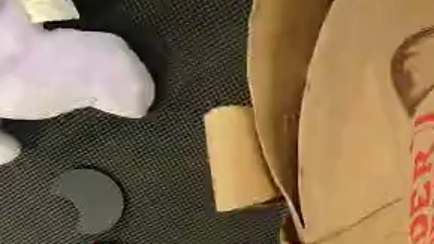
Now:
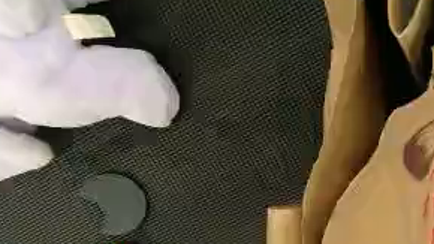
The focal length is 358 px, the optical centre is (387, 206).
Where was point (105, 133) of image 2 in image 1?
[76, 125]
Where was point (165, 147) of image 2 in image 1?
[142, 139]
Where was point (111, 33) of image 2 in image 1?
[75, 15]
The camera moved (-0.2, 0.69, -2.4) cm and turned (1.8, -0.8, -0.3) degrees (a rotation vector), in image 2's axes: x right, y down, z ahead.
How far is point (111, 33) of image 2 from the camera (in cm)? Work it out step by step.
Same point in image 1: (75, 15)
Lens distortion: too large to triangulate
Estimated depth ≈ 33.3 cm
